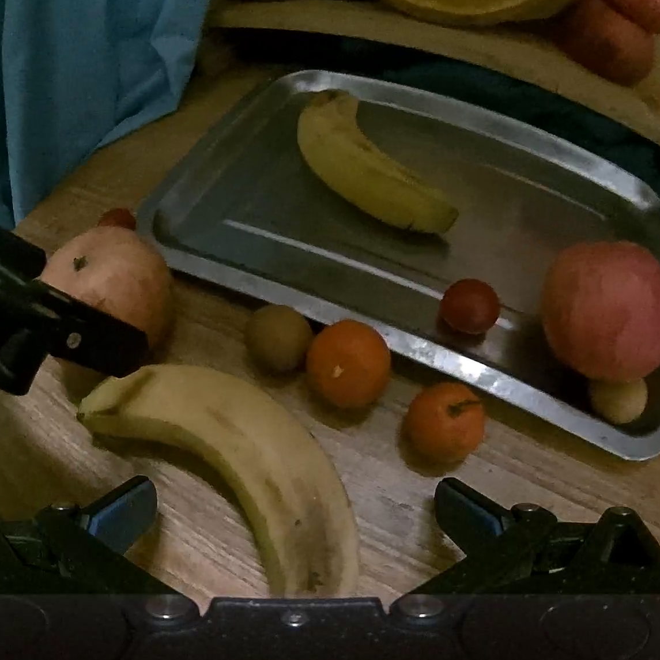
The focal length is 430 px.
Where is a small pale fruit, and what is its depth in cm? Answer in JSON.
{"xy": [619, 399], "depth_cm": 14.1}
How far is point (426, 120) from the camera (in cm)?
24.1
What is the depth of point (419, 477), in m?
0.16
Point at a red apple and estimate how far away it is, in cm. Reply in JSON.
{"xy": [607, 310], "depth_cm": 12.2}
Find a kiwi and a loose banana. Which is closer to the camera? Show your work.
Kiwi: at (279, 336), depth ≈ 16.7 cm
Loose banana: at (244, 448), depth ≈ 13.8 cm
Depths: 13.8 < 16.7
Closer: loose banana
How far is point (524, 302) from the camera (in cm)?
18.2
